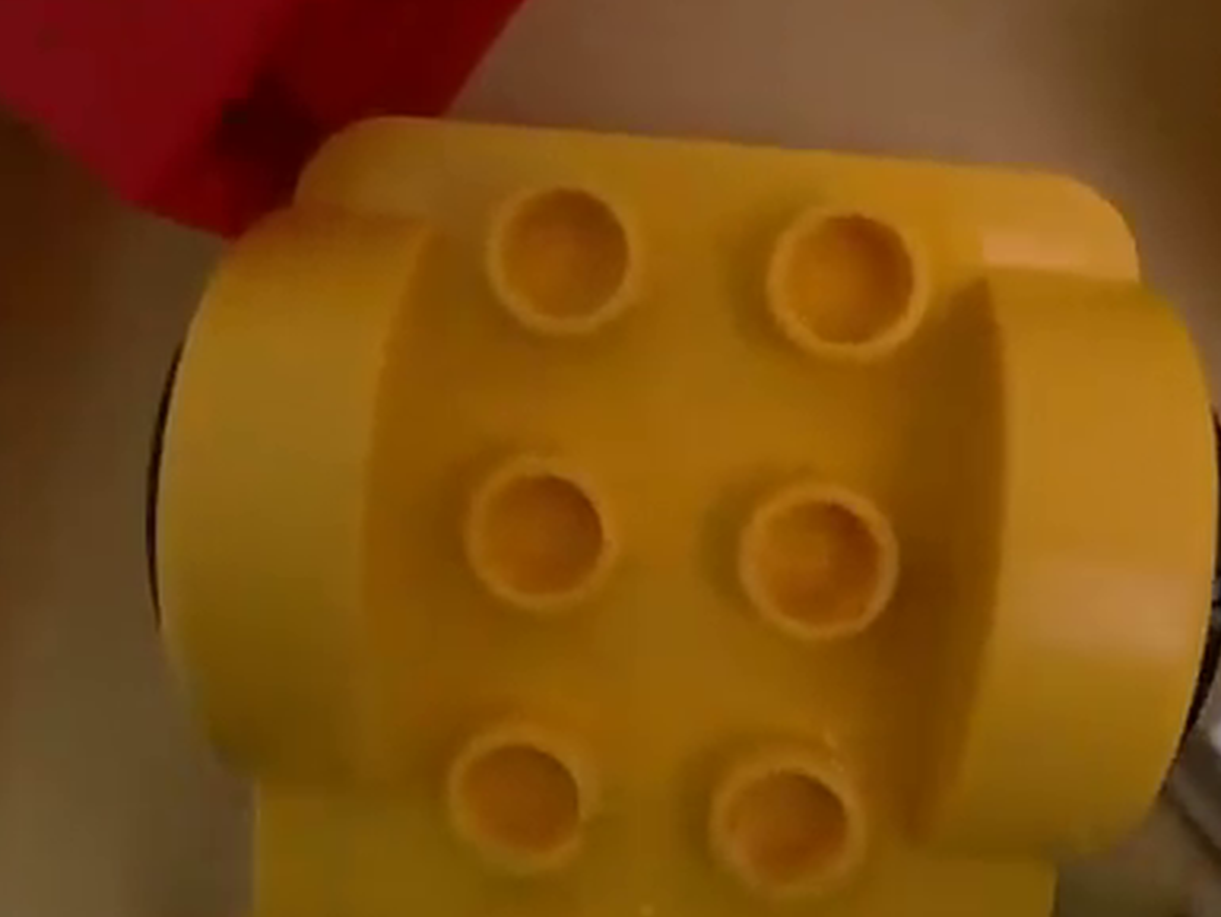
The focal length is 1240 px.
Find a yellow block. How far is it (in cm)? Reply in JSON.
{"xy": [686, 537], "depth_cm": 7.2}
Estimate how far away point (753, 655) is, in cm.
7.3
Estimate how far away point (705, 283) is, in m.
0.071
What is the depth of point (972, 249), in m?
0.072
